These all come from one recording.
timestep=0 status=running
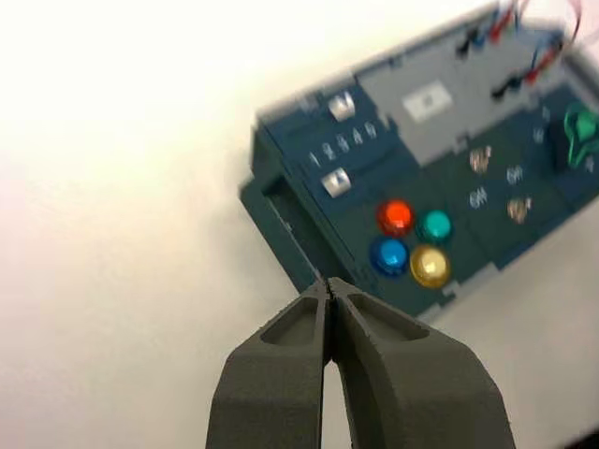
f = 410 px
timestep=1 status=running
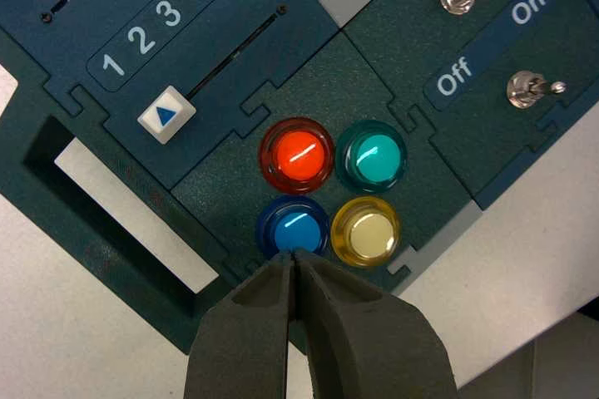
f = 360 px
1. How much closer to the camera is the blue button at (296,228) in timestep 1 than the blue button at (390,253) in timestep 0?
16.3 centimeters
